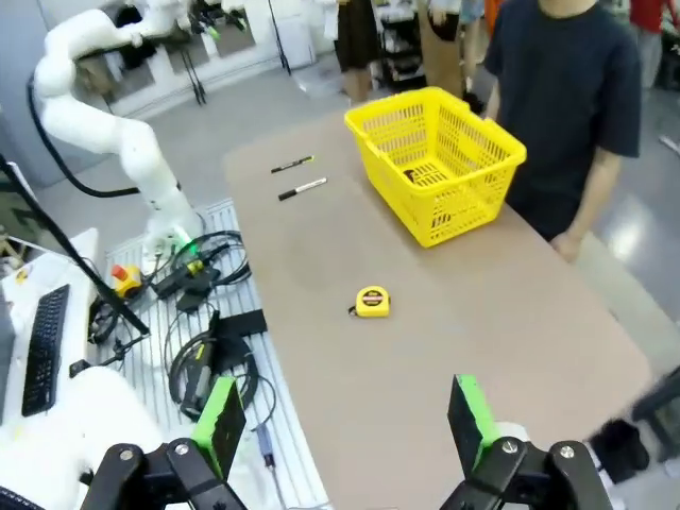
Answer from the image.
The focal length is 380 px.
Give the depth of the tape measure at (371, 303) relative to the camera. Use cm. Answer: Around 70.3cm.
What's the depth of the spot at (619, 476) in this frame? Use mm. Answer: Around 1007mm.
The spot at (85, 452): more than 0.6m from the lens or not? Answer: Nope.
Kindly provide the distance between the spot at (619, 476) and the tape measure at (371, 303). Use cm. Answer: Around 125.6cm.
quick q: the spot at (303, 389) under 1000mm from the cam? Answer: Yep.
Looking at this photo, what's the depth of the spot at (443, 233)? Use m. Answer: Around 0.756m.
